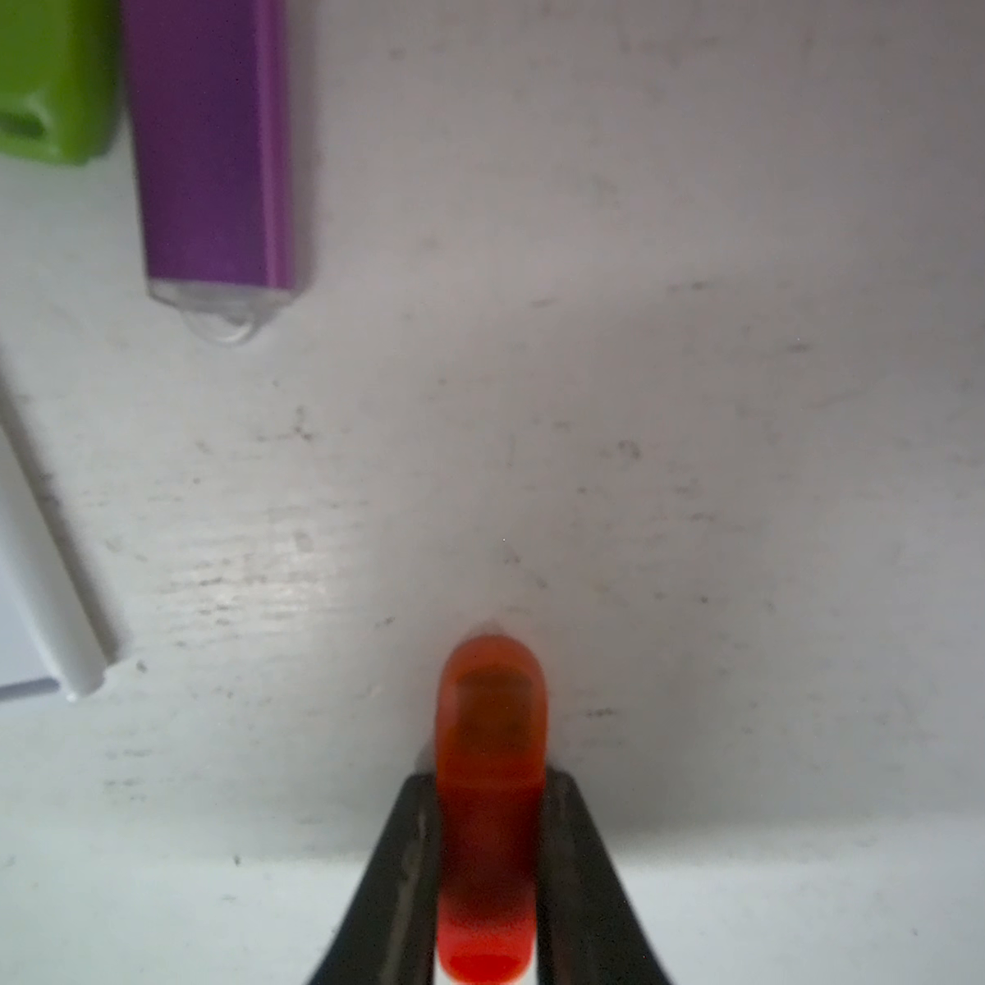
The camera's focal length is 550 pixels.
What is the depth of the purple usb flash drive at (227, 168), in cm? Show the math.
Actual size ≈ 1.7 cm
Opposite edges: (136, 173), (288, 166)
Size in the image = √((288 - 136)² + (173 - 166)²) = 152 px
Depth = focal length · actual size / size in the image = 550 · 1.7 / 152 = 6.2 cm
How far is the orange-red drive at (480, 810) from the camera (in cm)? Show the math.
Actual size ≈ 1.5 cm
Opposite edges: (441, 810), (539, 810)
Size in the image = 539 - 441 = 98 px
Depth = focal length · actual size / size in the image = 550 · 1.5 / 98 = 8.4 cm
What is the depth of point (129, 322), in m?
0.073
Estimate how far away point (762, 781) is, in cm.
9.3
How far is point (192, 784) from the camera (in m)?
0.096
